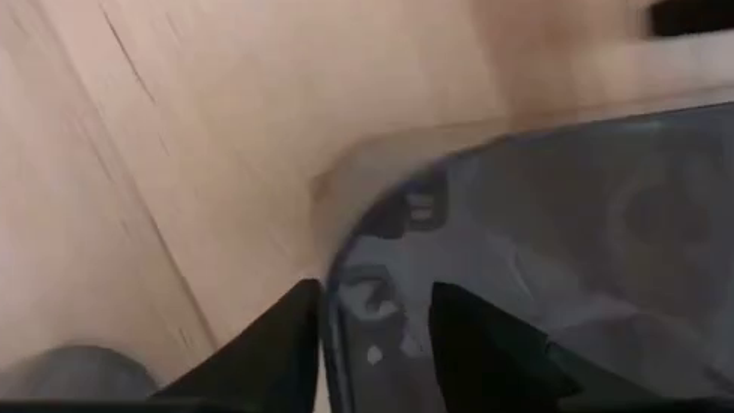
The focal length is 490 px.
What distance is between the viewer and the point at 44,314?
14.5 cm

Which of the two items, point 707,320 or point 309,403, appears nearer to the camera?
point 309,403

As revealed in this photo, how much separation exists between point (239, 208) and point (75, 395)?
0.078 meters

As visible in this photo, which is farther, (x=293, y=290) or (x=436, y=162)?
(x=436, y=162)

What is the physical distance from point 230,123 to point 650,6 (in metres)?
0.146

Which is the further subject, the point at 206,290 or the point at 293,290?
the point at 206,290

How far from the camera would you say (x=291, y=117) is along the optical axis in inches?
5.94

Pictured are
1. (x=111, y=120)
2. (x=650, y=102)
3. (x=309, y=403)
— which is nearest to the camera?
(x=309, y=403)

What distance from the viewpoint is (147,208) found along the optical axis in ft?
0.479

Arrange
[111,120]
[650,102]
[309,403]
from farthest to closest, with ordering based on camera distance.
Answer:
[650,102] > [111,120] > [309,403]

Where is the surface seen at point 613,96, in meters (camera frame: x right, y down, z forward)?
(0.087, -0.039, 0.177)

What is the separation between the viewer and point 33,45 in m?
0.129

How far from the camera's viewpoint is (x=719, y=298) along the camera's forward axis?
18.6cm

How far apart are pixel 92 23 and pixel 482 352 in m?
0.132

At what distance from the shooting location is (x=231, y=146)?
0.148 meters

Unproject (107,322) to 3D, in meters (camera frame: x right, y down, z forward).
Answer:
(-0.084, 0.037, 0.150)

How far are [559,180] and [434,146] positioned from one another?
0.041m

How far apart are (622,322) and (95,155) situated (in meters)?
0.186

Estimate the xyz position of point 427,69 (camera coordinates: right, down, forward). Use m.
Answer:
(0.019, -0.044, 0.158)

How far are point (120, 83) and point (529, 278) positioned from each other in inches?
5.59

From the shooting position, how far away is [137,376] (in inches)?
6.08

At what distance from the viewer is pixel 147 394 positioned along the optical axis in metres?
0.155

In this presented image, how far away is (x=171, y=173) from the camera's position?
145 mm
